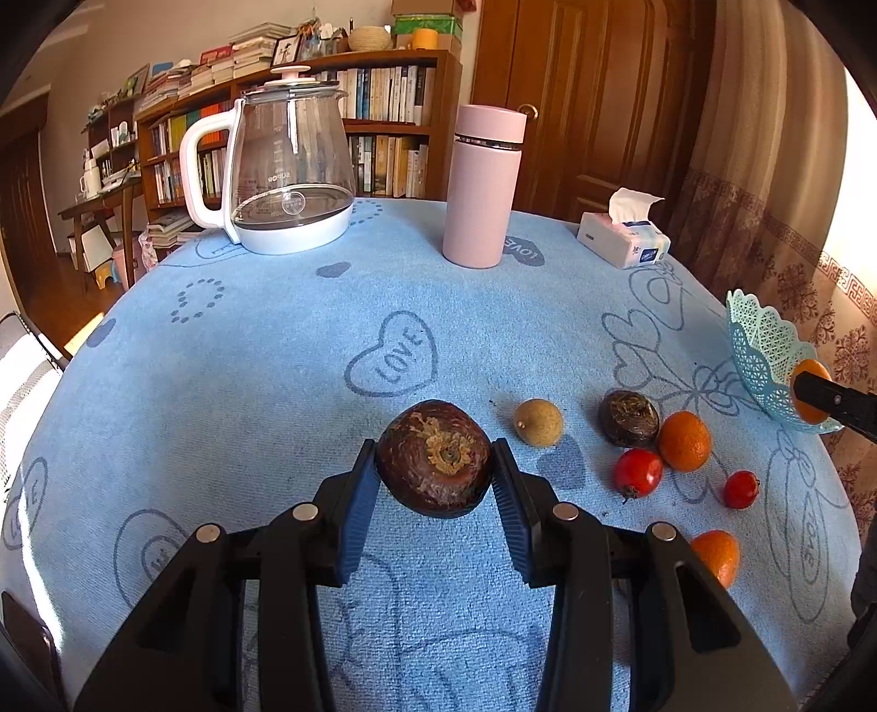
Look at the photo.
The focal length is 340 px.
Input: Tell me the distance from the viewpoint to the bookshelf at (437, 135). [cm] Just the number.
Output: 87.1
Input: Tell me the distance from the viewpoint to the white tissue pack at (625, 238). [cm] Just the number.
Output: 36.4
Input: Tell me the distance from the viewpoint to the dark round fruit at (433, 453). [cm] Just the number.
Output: 10.7
